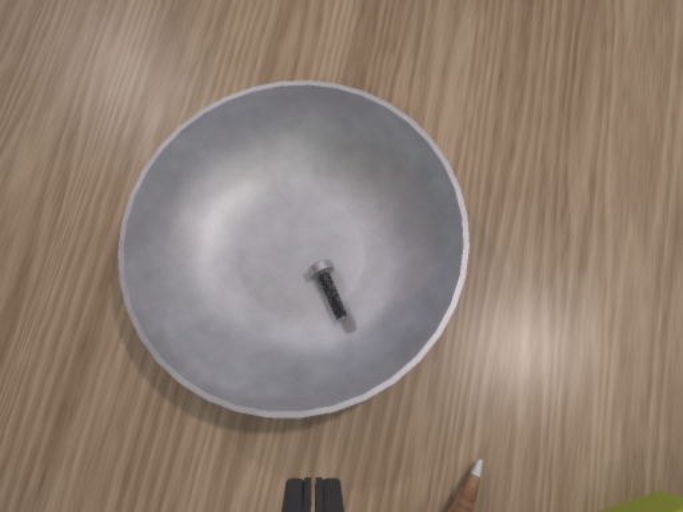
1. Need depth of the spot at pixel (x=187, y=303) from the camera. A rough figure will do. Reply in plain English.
Looks like 332 mm.
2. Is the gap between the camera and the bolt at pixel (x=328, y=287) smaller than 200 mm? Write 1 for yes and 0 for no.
0
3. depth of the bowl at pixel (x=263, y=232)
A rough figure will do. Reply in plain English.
Maybe 353 mm.
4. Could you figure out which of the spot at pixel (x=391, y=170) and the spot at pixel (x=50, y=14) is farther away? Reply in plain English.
The spot at pixel (x=50, y=14), by depth.
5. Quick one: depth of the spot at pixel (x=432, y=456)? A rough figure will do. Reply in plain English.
I'd say 313 mm.
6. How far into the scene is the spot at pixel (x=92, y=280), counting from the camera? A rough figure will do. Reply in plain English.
Close to 357 mm.
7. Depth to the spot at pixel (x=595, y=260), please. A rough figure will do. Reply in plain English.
The depth is 337 mm.
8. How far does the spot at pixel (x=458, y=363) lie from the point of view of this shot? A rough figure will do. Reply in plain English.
It's 326 mm away.
